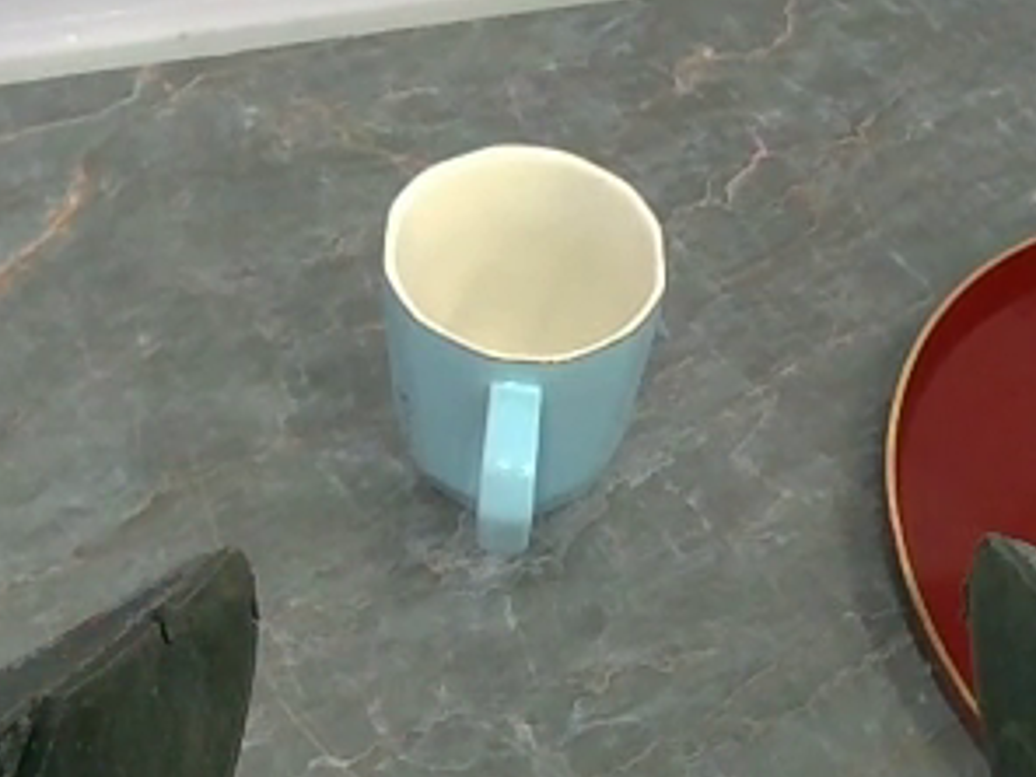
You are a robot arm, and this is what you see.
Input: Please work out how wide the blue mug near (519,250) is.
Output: ~8 cm
